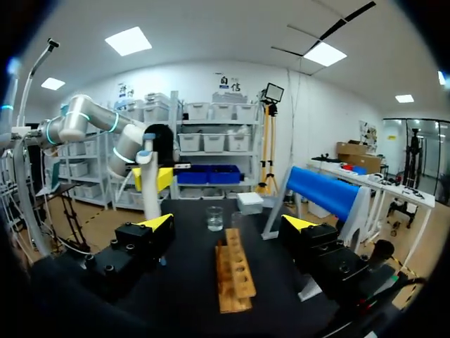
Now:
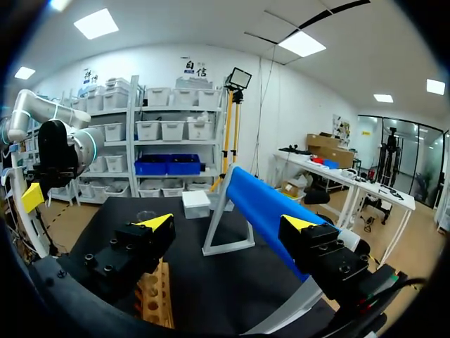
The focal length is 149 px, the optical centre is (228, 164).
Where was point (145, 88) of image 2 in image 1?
[184, 103]
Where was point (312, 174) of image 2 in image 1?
[342, 181]
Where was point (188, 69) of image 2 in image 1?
[222, 84]
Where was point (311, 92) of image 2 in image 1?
[338, 100]
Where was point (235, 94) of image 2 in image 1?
[269, 108]
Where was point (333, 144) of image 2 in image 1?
[361, 151]
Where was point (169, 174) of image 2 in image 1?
[210, 183]
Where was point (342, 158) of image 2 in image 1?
[370, 164]
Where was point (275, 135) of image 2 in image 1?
[307, 145]
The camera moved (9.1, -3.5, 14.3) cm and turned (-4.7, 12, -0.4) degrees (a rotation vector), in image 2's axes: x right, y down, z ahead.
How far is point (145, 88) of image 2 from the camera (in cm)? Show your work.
Match in image 1: (184, 103)
Lens distortion: too large to triangulate
Estimated depth ≈ 182.2 cm
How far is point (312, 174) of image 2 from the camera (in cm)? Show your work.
Match in image 1: (342, 181)
Lens distortion: too large to triangulate
Estimated depth ≈ 289.6 cm
